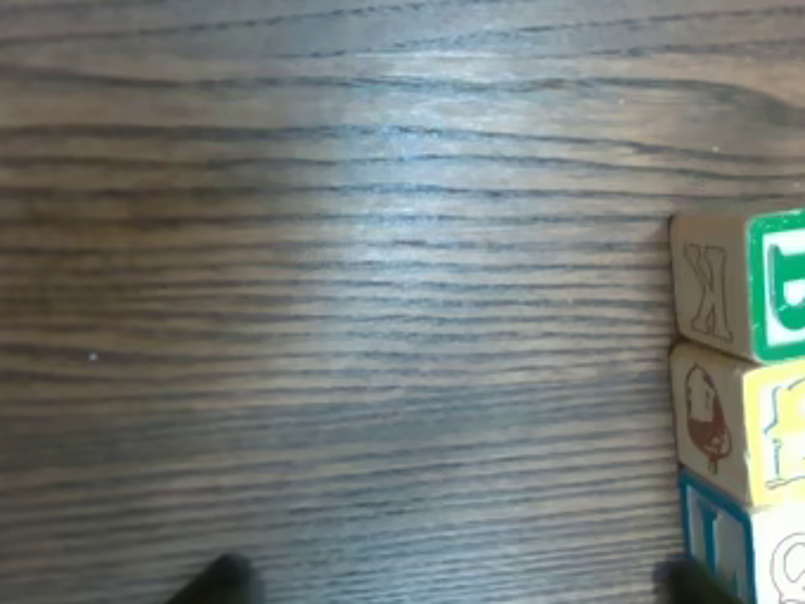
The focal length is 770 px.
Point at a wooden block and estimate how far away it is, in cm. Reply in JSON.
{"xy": [777, 271], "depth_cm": 15.1}
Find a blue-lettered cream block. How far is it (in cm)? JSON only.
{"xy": [791, 550], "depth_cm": 16.2}
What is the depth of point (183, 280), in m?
0.156
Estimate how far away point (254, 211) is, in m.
0.157
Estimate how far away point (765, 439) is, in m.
0.156
